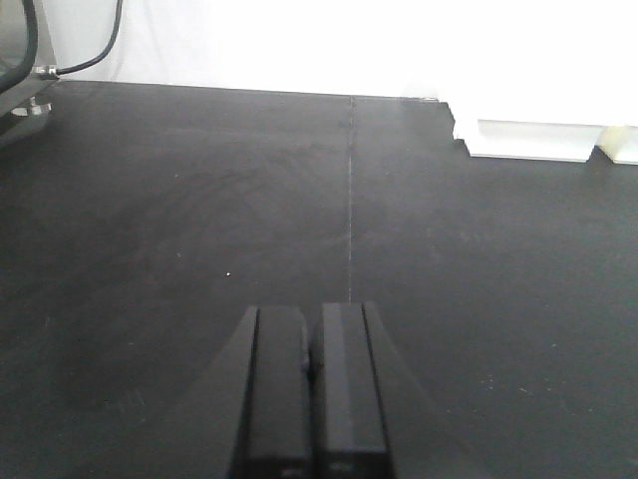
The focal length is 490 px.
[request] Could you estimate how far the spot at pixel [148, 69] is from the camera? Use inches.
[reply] Approximately 29.9 in.
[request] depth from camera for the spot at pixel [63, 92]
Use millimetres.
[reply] Approximately 721 mm.
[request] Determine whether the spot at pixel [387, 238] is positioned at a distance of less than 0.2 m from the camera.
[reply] No.
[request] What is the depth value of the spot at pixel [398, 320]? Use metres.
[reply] Approximately 0.341 m.
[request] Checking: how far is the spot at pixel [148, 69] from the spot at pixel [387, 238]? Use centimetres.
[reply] Approximately 52.1 cm.
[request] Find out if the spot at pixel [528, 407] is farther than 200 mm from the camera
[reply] Yes.
